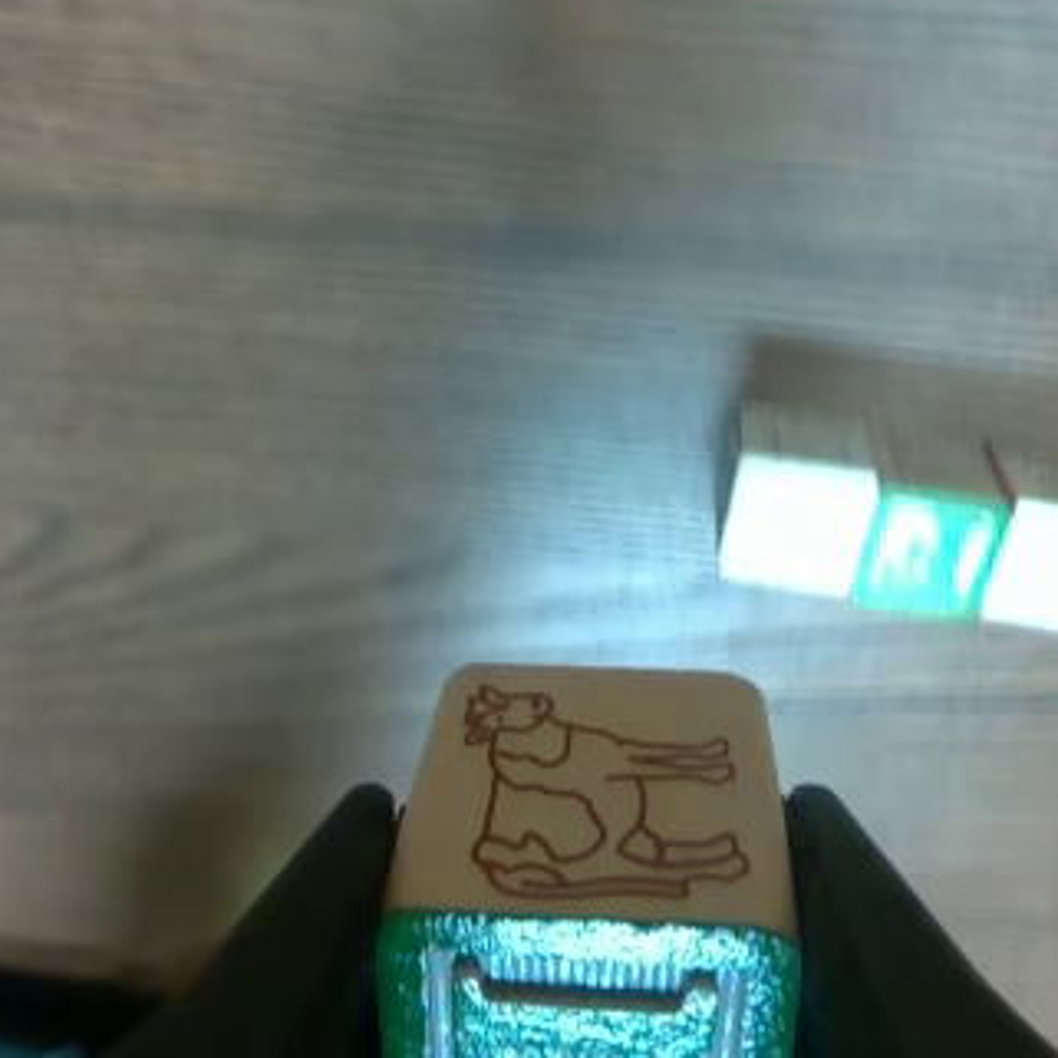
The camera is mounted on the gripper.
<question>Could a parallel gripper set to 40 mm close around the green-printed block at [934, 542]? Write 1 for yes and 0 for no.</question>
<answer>1</answer>
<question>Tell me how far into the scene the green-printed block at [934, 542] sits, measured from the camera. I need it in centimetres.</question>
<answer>Looks like 23.6 cm.</answer>
